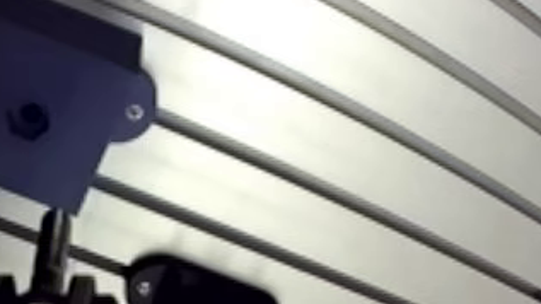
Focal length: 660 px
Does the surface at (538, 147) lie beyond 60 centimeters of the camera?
no
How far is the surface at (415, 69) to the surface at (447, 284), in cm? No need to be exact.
15 centimeters
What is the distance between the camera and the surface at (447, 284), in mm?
426 millimeters
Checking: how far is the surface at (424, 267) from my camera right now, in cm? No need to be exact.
42 centimeters
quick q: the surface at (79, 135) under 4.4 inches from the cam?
no
